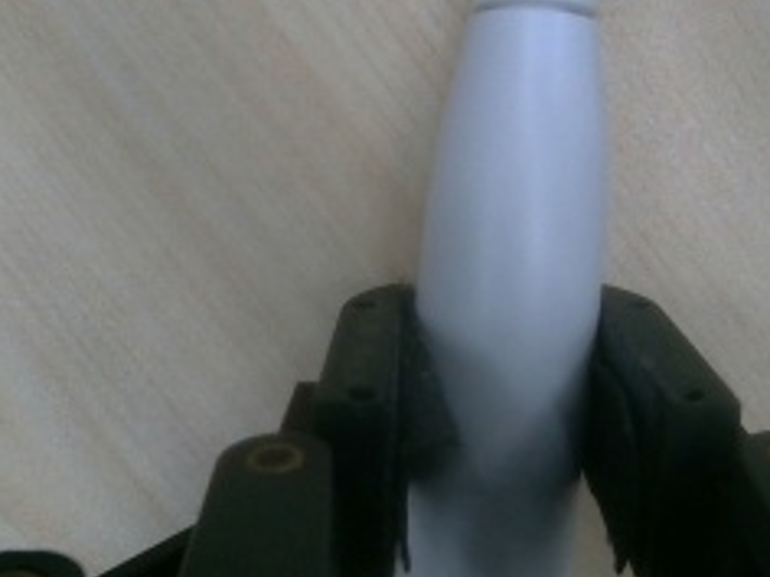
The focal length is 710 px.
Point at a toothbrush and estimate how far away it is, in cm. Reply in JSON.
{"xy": [510, 262], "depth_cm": 8.0}
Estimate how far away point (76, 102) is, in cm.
10.3
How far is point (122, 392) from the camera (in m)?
0.11
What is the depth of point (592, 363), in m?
0.09
